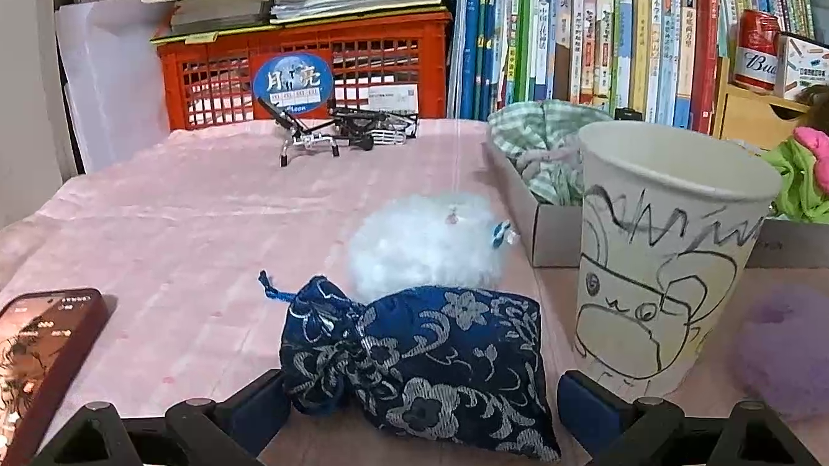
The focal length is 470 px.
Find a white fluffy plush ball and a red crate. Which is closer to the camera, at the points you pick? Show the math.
White fluffy plush ball: pixel (449, 240), depth ~ 18.0 cm
Red crate: pixel (207, 77), depth ~ 52.6 cm
Comparison: 18.0 < 52.6
Closer to the camera: white fluffy plush ball
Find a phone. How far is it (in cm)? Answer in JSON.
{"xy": [66, 318], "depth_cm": 17.8}
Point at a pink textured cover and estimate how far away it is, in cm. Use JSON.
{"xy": [173, 232], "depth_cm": 28.7}
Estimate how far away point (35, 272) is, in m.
0.237
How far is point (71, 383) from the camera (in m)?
0.157
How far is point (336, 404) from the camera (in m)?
0.143
